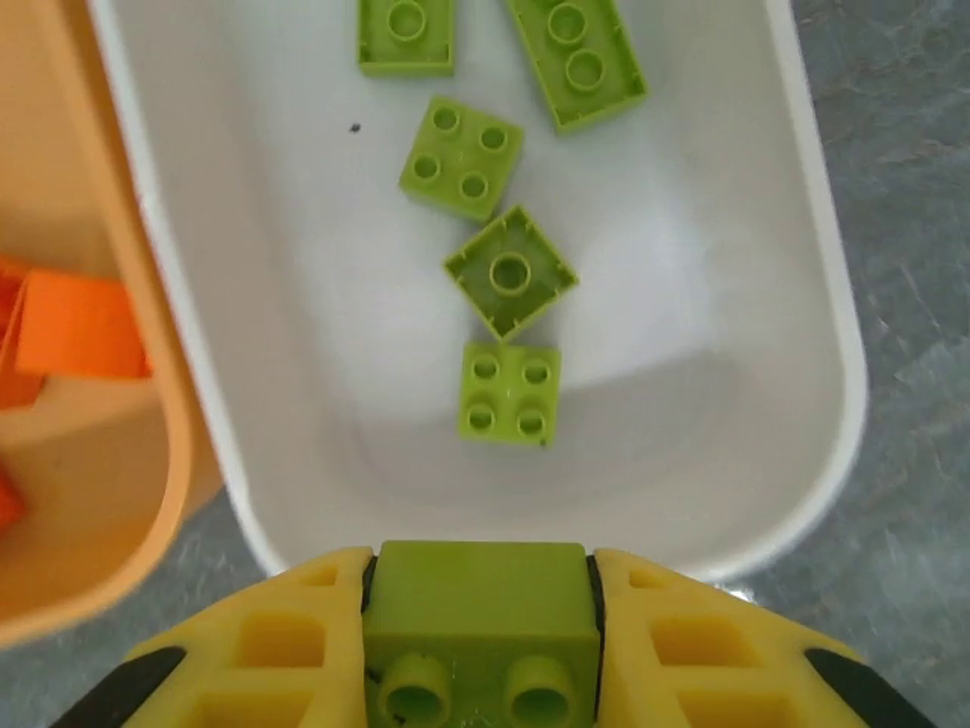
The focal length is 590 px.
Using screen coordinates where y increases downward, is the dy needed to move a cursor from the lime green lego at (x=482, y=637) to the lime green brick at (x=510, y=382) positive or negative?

Negative

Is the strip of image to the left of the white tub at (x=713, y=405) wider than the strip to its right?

Yes

